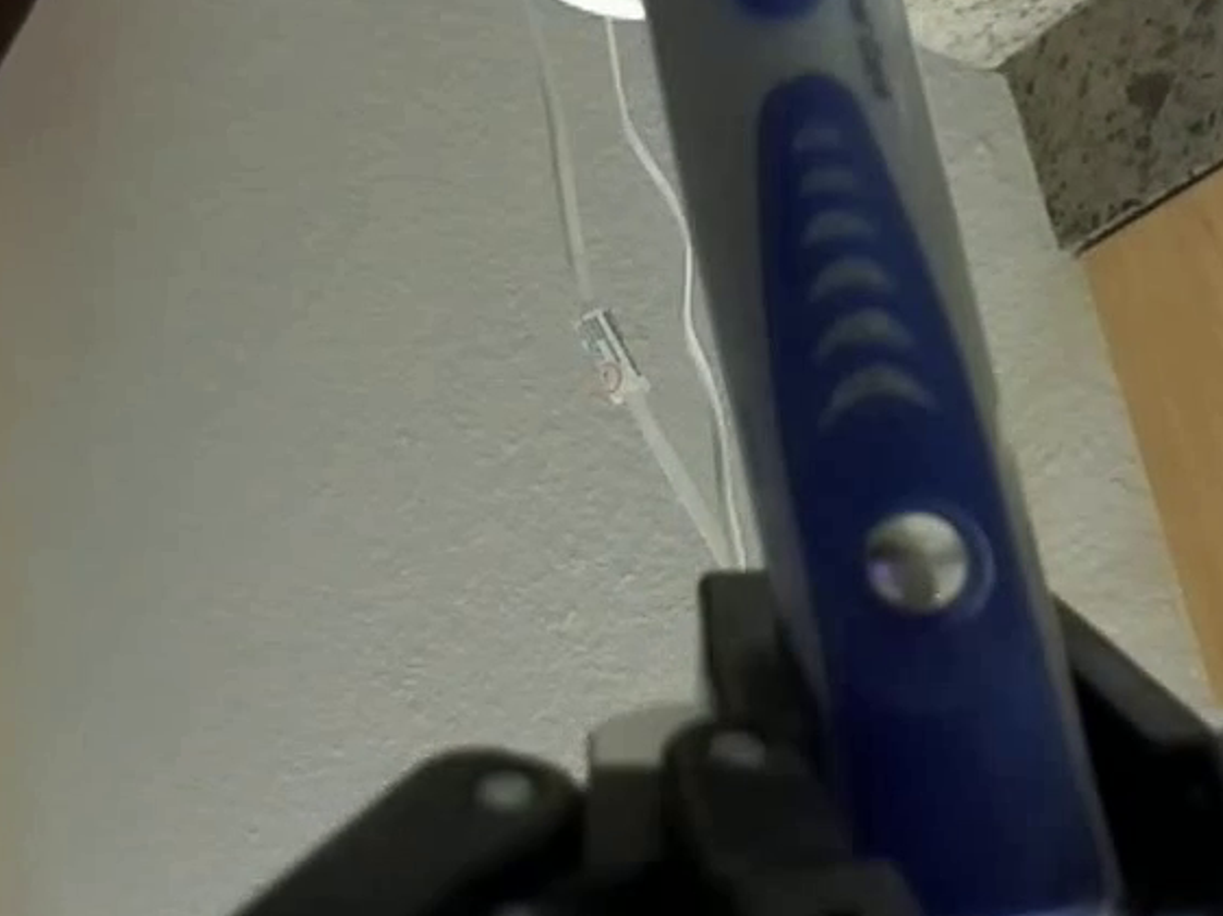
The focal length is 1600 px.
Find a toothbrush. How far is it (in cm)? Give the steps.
Location: (844, 256)
Opposite edges: (723, 362), (972, 299)
Size in the image = √((972 - 723)² + (362 - 299)²) = 257 px
Physical size ≈ 2.3 cm
Distance from the camera = focal length × physical size / size in the image = 1600 × 2.3 / 257 = 14.3 cm
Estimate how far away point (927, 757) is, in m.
0.132
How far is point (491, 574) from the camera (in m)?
0.837
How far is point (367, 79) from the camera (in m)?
1.009
